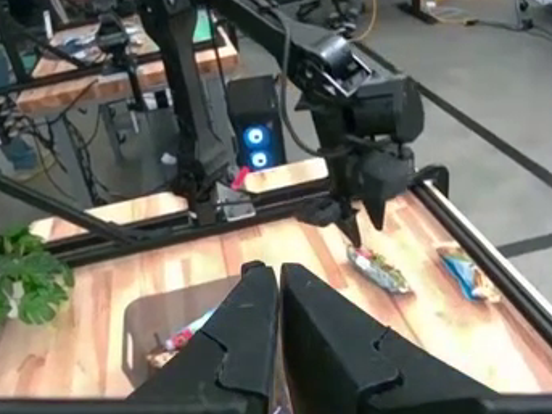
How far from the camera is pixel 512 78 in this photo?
133.11 inches

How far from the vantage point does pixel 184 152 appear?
83.6cm

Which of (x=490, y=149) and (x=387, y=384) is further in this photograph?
(x=490, y=149)

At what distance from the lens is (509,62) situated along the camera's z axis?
11.898 ft

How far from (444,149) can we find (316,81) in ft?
7.505

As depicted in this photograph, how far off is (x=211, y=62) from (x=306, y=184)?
959 millimetres

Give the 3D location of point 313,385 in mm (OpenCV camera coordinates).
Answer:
(5, 27, 81)

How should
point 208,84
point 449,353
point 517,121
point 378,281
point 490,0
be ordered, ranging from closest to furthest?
point 449,353 → point 378,281 → point 208,84 → point 517,121 → point 490,0

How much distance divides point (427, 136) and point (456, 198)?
2.098ft

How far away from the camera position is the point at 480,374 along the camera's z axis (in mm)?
618

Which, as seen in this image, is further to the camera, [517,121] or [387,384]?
[517,121]

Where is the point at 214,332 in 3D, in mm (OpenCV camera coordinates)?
(-9, 18, 74)

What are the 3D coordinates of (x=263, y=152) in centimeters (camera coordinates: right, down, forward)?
(-6.3, -24.5, 234.0)

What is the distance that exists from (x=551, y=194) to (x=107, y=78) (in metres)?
1.878

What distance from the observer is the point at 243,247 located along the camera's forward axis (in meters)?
0.872

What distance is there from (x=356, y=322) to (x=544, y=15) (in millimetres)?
4812

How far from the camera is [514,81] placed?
335.3 cm

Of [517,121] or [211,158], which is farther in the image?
[517,121]

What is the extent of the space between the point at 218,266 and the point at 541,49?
12.057 ft

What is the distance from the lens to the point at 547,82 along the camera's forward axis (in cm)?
326.1

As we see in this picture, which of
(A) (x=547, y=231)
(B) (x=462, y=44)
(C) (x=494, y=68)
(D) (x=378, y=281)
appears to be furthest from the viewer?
(B) (x=462, y=44)

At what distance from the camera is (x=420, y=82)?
11.500 feet

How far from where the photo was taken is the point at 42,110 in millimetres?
1733
